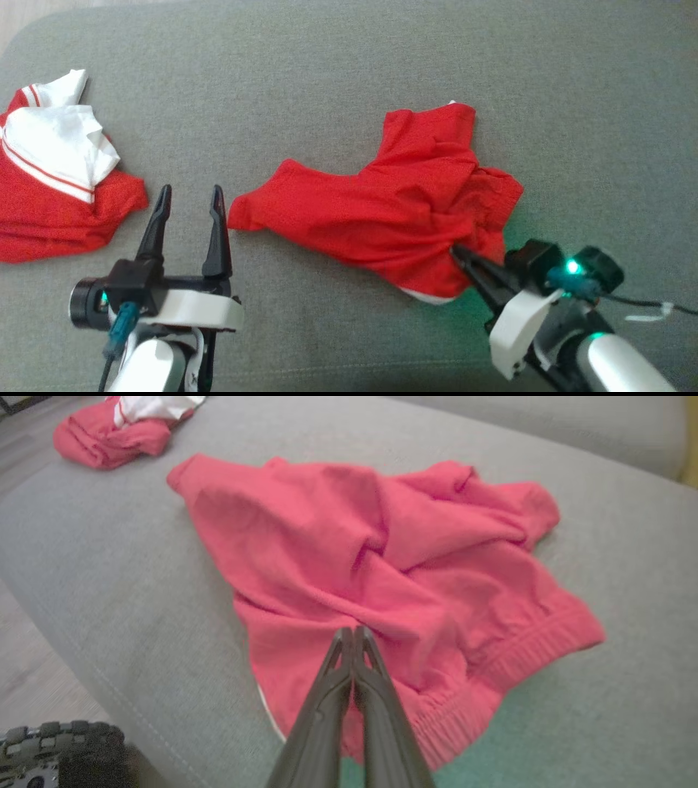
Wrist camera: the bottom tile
- Which one's further back, the spot at (204, 715) or the red fabric seen at (354, 543)? Answer in a sentence.
- That's the spot at (204, 715).
- Estimate depth: the spot at (240, 728). Tell me briefly.
- Looks like 16.8 centimetres.
- If I drew a straight line from the red fabric seen at (354, 543) to the spot at (204, 715), how long would it be? Answer in a sentence.
- The distance is about 14.8 centimetres.
- Is the spot at (454, 590) farther from the camera than the spot at (254, 422), or is it the other way around? Answer in a sentence.
- The spot at (254, 422) is further away.
